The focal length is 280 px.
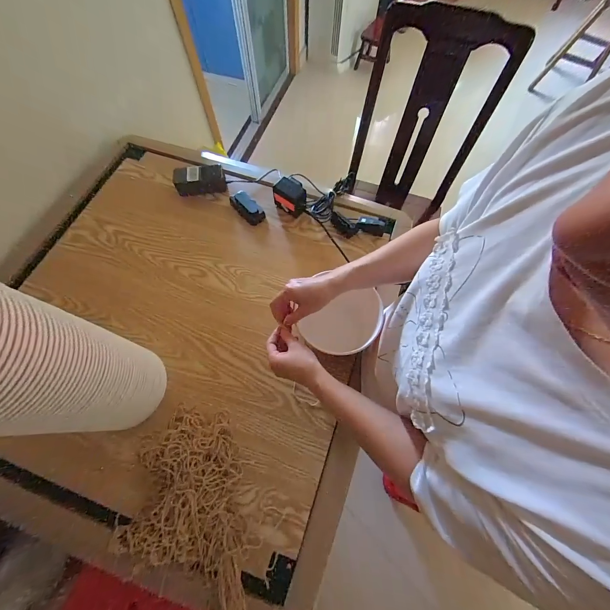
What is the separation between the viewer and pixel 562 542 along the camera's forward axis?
165 mm

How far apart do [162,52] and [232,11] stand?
3.709 ft

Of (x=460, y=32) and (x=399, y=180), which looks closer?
(x=460, y=32)

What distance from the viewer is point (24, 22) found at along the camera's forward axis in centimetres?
83.3

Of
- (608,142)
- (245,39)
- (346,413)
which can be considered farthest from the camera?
(245,39)

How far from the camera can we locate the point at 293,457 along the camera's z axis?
545 mm

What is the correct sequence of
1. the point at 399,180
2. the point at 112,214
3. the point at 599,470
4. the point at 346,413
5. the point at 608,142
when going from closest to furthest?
the point at 599,470 < the point at 608,142 < the point at 346,413 < the point at 112,214 < the point at 399,180

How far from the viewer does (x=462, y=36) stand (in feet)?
2.603

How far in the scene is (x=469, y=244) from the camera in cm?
30.2

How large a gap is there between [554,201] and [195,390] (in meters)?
0.615

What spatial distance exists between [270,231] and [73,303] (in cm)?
49.1

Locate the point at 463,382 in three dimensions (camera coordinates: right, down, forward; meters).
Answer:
(0.145, 0.071, 0.255)

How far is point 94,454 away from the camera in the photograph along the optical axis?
537 millimetres

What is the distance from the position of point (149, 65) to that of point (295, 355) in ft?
4.424

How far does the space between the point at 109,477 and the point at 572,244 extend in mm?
736

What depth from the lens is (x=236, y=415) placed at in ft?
1.845

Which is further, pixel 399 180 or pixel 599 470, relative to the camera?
pixel 399 180

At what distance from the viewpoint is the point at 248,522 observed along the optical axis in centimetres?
49.2

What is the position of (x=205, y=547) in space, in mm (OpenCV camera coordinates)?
(-165, 399, 462)

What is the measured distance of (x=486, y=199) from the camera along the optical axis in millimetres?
307

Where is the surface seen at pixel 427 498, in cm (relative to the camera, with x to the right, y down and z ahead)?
(14.4, 22.9, 33.1)

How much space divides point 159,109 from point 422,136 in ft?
3.666

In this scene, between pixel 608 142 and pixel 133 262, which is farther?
pixel 133 262
